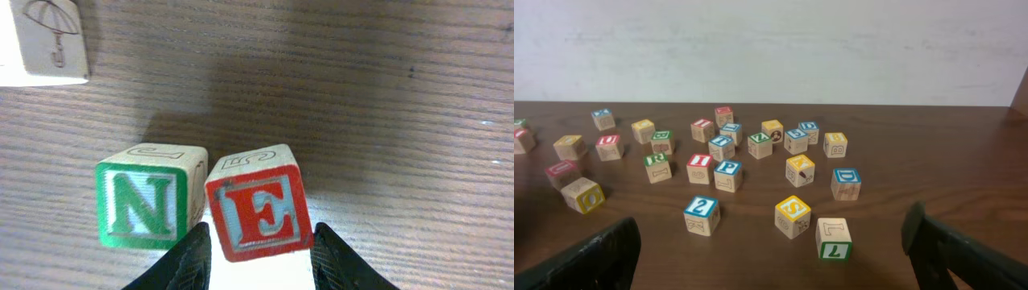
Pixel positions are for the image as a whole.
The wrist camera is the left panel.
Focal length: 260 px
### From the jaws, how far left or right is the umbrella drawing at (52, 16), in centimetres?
Left by 6.8 cm

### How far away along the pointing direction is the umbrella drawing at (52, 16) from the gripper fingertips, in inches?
Approx. 1.0 in

